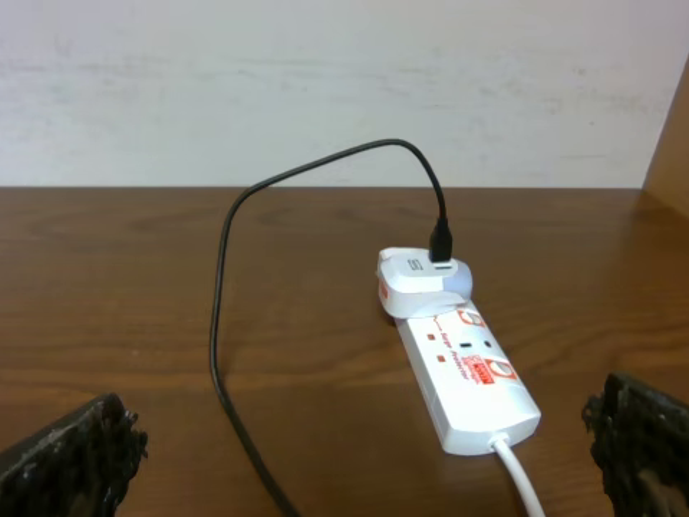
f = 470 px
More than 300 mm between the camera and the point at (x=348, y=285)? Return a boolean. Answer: True
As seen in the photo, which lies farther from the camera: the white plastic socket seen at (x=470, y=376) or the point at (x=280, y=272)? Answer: point at (x=280, y=272)
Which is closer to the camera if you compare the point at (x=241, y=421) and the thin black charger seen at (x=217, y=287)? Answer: point at (x=241, y=421)
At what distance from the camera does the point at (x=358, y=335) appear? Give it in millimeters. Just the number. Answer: 365
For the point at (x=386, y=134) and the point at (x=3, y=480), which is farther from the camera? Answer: point at (x=386, y=134)
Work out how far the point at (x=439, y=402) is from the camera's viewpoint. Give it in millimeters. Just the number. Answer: 289
